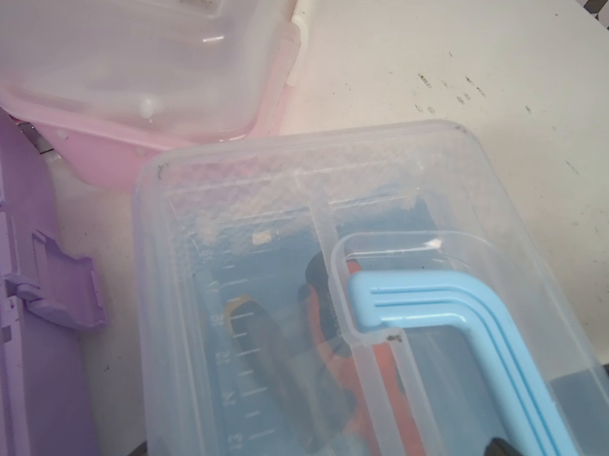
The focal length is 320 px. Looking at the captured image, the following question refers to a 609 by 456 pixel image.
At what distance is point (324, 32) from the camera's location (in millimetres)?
397

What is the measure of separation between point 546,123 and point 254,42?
348 millimetres

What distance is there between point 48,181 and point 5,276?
128 mm

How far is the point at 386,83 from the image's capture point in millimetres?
367

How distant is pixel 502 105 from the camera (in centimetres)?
37.3

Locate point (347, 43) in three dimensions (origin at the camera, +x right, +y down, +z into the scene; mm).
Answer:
(49, -198, 393)

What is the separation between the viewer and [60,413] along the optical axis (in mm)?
142

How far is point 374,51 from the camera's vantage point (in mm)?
392

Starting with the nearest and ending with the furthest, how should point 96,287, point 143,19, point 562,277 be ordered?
point 143,19
point 96,287
point 562,277

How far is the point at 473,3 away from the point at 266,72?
0.415 metres

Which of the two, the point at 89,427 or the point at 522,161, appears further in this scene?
the point at 522,161

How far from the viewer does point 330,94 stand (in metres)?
0.346

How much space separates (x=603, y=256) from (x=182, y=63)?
36.6cm

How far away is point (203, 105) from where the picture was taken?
190 millimetres

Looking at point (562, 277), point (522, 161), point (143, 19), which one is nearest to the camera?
point (143, 19)

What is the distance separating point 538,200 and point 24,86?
1.314 feet

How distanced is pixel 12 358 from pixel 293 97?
29.3 centimetres

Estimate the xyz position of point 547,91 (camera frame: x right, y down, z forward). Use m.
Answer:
(0.283, -0.148, 0.395)

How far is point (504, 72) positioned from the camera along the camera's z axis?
0.403 meters

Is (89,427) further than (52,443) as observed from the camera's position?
Yes

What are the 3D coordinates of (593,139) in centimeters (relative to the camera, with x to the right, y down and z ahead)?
(31.5, -9.0, 36.5)

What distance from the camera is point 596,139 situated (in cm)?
36.5
